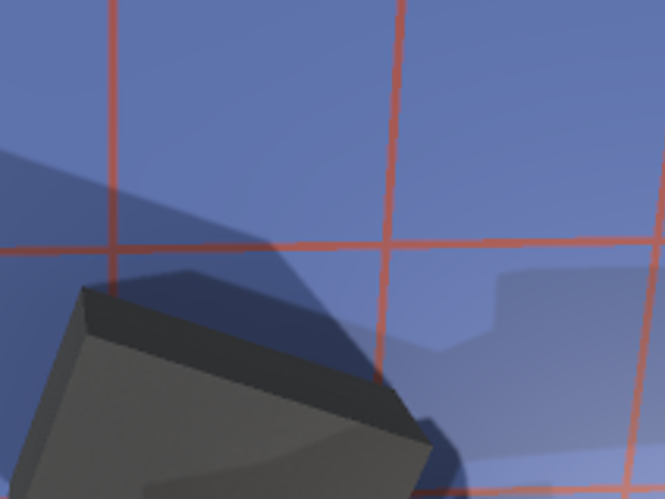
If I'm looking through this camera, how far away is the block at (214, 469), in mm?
154
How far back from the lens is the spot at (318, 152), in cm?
16.5
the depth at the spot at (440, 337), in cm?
17.5
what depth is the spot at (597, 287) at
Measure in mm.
177
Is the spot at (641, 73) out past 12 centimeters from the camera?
yes
